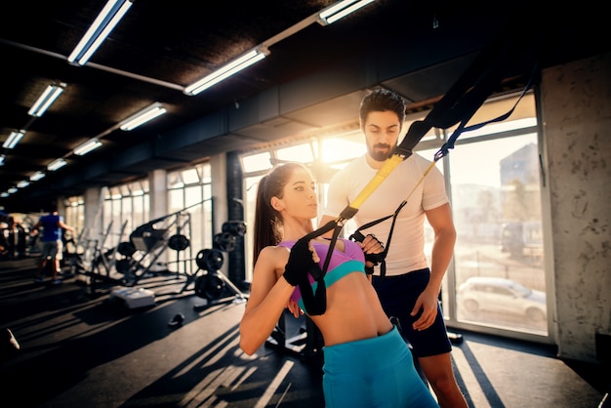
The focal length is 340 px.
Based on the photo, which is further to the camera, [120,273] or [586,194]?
[120,273]

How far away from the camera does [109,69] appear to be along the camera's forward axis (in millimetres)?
3838

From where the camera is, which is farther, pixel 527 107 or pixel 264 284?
pixel 527 107

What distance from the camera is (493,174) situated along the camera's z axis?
12.7ft

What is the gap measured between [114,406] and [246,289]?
154 inches

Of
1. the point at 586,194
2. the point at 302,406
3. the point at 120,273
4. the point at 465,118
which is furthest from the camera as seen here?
the point at 120,273

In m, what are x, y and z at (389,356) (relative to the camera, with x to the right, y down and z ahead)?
(0.23, 0.42, 0.93)

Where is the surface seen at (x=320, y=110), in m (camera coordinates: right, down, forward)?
(0.19, -1.15, 4.17)

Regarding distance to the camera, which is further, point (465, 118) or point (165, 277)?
point (165, 277)

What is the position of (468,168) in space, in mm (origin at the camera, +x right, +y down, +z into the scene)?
(1941, -426, 4023)

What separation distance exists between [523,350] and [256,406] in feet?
8.82

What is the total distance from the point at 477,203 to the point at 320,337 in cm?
241

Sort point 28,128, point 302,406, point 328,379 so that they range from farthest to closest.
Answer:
point 28,128 > point 302,406 > point 328,379

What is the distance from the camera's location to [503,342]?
142 inches

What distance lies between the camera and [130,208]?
431 inches

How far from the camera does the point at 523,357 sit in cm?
319

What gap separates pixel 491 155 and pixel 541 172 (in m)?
0.61

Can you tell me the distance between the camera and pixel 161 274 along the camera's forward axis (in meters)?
8.51

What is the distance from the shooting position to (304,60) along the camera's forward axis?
12.4 ft

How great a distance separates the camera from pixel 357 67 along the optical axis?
3561mm

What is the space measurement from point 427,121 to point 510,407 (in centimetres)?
266

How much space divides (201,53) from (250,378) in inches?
126

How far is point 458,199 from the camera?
4.09 meters
